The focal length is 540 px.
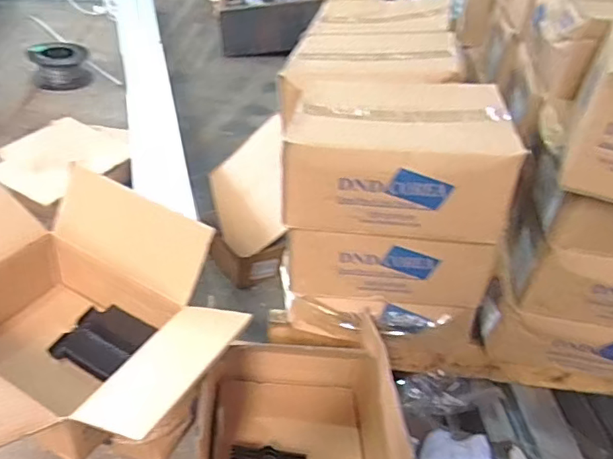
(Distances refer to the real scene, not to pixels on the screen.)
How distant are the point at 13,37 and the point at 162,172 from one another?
1454 millimetres

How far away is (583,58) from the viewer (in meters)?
0.930

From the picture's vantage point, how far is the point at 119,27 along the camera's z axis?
239.7 centimetres

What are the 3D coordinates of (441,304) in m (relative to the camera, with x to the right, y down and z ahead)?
(0.216, 0.129, 0.897)

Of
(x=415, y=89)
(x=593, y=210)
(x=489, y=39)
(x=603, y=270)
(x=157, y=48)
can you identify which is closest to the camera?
(x=593, y=210)

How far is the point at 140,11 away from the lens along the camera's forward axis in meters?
2.417

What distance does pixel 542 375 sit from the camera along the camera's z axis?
1.034 metres

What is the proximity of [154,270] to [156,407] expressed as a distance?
29.0 centimetres

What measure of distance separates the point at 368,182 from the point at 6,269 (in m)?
0.641

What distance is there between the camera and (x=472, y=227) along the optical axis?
0.790 meters

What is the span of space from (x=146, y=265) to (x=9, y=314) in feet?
0.966

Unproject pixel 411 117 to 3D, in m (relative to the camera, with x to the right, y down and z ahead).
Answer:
(0.149, -0.159, 0.859)

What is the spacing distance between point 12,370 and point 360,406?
621 millimetres

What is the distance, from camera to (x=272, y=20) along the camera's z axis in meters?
2.528

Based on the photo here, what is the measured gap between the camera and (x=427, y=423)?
99.1 centimetres

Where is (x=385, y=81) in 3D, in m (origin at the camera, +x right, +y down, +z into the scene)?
(0.126, -0.241, 0.980)

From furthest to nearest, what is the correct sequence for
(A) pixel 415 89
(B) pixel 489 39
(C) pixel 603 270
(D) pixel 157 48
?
(D) pixel 157 48
(B) pixel 489 39
(A) pixel 415 89
(C) pixel 603 270

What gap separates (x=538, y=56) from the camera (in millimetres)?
1087

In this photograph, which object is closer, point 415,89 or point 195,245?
point 195,245

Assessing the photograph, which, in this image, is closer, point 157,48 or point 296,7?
point 157,48

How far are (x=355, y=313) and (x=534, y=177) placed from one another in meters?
0.353

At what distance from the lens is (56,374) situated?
84.4 centimetres

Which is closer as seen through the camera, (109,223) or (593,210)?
(593,210)
